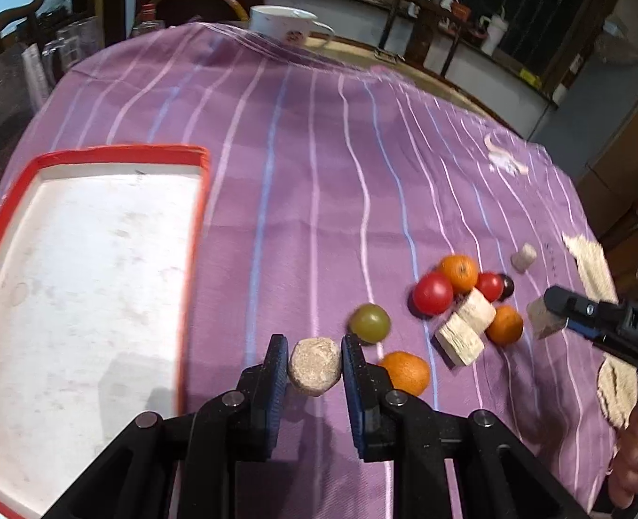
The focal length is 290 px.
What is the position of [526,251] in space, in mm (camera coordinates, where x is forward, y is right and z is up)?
(260, 229, 10)

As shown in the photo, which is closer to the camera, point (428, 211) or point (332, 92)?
point (428, 211)

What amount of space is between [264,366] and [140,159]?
21.6 cm

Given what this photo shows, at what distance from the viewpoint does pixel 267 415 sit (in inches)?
2.80

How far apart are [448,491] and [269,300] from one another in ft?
0.520

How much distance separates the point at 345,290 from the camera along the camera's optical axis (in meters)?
0.206

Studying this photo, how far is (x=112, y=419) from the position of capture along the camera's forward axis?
0.118m

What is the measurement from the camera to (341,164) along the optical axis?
0.912 ft

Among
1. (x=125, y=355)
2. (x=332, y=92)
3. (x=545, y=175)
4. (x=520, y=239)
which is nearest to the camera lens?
(x=125, y=355)

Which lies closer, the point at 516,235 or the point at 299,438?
the point at 299,438

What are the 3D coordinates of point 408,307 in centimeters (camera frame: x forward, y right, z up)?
(21.3, 6.9, -3.6)

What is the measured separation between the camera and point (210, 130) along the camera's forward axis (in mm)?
251

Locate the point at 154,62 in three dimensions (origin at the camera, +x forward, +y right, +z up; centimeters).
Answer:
(27.0, -21.4, 26.2)

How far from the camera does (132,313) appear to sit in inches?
6.18

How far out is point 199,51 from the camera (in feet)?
0.989

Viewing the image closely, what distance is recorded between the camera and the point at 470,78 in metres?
1.214

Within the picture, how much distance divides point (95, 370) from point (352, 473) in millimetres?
172

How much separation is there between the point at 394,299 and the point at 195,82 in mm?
333

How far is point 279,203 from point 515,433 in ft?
0.923

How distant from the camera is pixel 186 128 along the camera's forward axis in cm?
24.2

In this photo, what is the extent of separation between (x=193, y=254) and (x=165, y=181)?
3.85 inches

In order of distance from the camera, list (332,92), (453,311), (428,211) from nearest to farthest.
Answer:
1. (453,311)
2. (428,211)
3. (332,92)

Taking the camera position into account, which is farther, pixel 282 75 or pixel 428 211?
pixel 282 75
